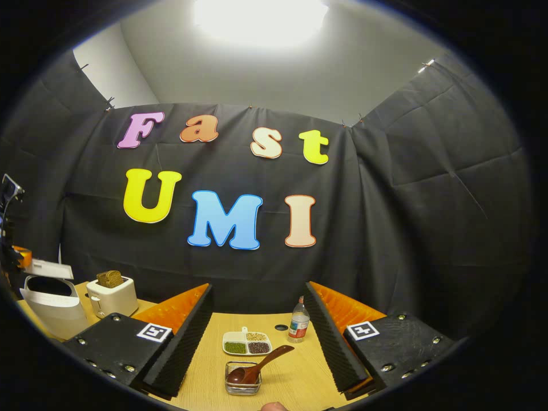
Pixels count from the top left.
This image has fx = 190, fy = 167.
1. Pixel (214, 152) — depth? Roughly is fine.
95 centimetres
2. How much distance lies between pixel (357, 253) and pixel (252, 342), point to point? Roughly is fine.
69 centimetres
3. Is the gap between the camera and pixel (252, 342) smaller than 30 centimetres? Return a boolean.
false
